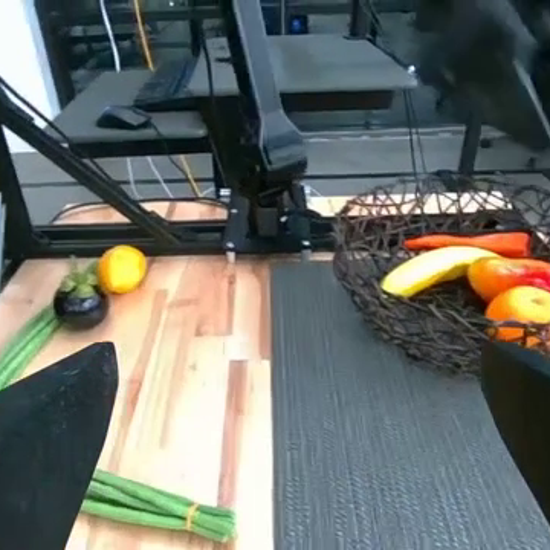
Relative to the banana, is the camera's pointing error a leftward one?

yes

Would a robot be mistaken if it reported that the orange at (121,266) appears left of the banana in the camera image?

no

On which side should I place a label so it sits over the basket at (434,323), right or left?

right

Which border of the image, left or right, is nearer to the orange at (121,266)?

left

